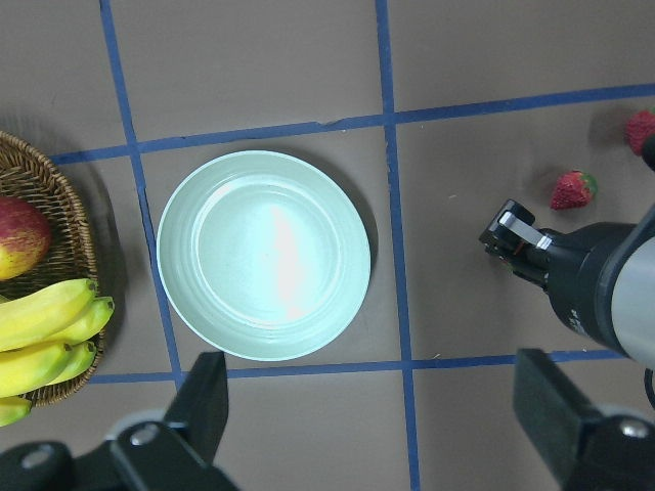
Input: Depth estimate for the surface at <205, 350>, please. Answer in centimetres.
Output: 48.8 centimeters
Input: Depth estimate for the surface at <206, 286>, please. Answer in centimetres.
Output: 46.1 centimeters
Input: Depth estimate for the surface at <426, 58>, please. Answer in centimetres.
Output: 40.0 centimeters
Input: Depth estimate for the surface at <90, 261>, please. Answer in centimetres.
Output: 43.8 centimeters
Input: Depth estimate for the surface at <586, 331>, please. Answer in centimetres.
Output: 26.6 centimeters
Input: Depth estimate for the surface at <4, 177>, please. Answer in centimetres.
Output: 45.5 centimeters
Input: Range to the surface at <146, 230> in centimetres?
Output: 46.2 centimeters
